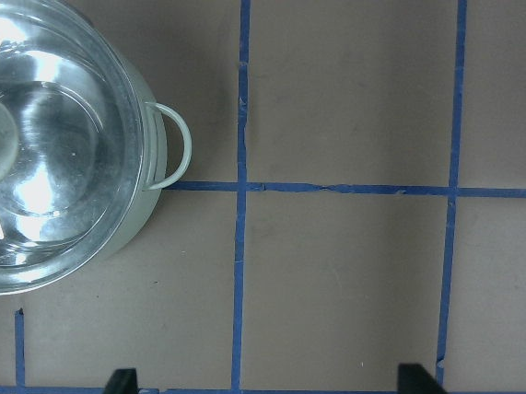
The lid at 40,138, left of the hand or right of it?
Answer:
Left
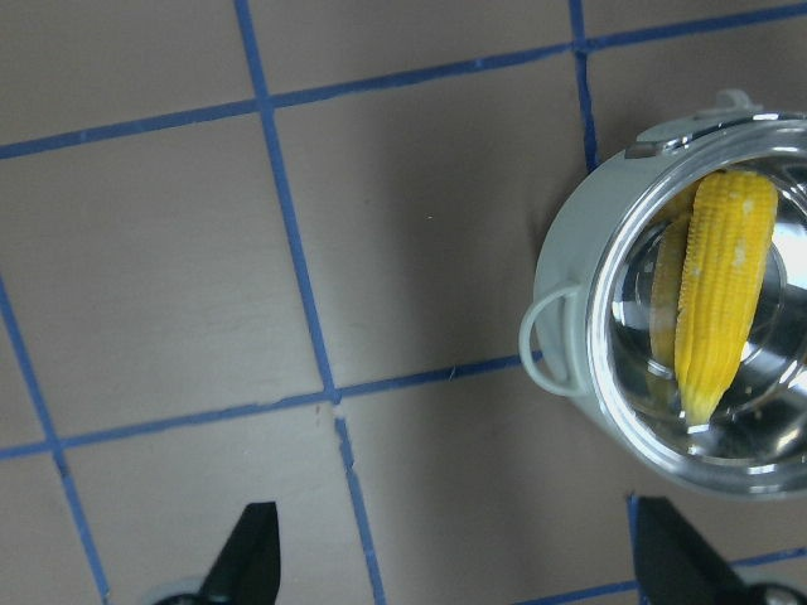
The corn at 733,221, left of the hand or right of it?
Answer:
Right
